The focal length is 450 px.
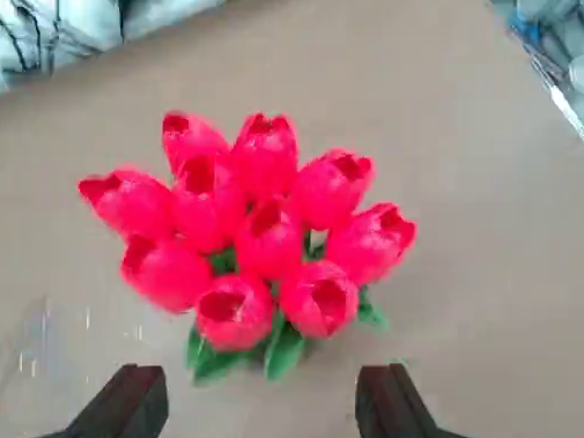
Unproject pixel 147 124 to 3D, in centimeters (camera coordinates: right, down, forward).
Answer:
(-18.7, -12.2, 58.2)

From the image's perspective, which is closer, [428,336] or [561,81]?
[428,336]

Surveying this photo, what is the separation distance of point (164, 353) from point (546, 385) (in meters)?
0.451

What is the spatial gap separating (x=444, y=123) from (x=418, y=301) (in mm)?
243

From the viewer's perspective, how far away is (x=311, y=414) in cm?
50.0

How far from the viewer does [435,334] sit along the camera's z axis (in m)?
0.530

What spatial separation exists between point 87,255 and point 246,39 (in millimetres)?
355

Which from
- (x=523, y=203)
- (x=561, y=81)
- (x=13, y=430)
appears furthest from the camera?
(x=561, y=81)

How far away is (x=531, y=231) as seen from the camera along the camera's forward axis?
1.865ft

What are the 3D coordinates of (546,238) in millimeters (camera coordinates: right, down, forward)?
(325, 25, 567)

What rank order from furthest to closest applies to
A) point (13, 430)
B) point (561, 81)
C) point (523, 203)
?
point (561, 81) → point (523, 203) → point (13, 430)

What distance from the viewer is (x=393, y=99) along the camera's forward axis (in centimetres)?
60.8

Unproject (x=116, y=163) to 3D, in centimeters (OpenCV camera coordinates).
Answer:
(-22.1, -7.0, 56.6)

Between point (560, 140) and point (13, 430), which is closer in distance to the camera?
point (13, 430)

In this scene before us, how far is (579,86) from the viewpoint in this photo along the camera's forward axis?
1520mm

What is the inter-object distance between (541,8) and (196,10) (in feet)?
4.728

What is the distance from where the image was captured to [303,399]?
0.504 m

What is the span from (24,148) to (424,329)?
545 mm

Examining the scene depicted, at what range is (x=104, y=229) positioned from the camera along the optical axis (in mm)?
543

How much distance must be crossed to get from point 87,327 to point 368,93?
1.513 feet

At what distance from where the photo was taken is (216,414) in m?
0.495

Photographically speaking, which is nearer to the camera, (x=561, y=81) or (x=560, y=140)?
(x=560, y=140)

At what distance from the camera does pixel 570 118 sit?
616 mm
